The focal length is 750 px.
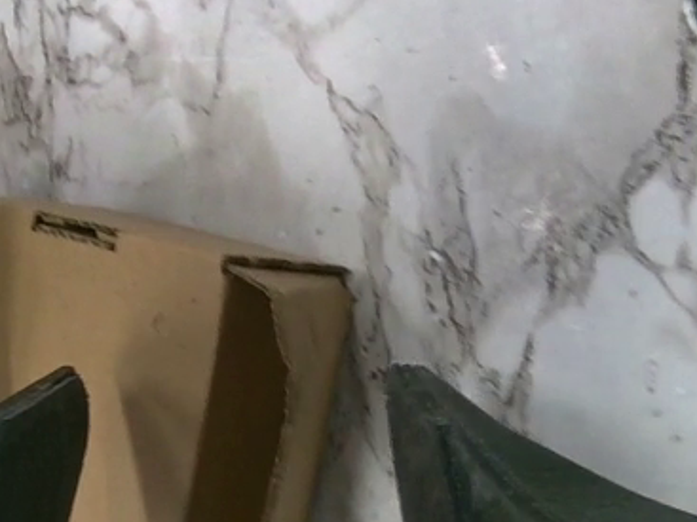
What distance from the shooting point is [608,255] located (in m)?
0.160

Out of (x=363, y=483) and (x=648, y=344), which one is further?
(x=363, y=483)

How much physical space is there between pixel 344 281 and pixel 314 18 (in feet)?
0.231

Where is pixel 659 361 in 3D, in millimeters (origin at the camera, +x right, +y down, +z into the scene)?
(62, 20, 154)

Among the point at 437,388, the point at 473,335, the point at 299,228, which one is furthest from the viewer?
the point at 299,228

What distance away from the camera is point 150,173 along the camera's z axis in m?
0.224

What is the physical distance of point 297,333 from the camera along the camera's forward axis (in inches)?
6.10

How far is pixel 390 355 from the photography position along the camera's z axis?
0.182 meters

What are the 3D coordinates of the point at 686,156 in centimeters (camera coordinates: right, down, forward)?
(6.6, -2.0, 15.5)

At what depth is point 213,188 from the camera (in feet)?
0.694

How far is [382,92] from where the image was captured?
0.188 meters

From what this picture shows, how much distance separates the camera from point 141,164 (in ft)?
0.742

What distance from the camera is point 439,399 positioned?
122 millimetres

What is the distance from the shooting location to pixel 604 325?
160mm

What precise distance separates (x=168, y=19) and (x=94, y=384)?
0.121 m

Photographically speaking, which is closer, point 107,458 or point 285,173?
point 107,458

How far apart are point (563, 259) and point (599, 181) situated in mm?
18

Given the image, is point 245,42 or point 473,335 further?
point 245,42

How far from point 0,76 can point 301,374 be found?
0.597ft

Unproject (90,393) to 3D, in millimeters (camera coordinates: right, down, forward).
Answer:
(-56, 29, 156)

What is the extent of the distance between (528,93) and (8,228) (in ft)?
0.413

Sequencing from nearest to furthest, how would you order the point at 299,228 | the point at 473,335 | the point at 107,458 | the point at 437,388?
the point at 437,388 < the point at 107,458 < the point at 473,335 < the point at 299,228

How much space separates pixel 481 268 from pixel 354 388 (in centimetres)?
4.4
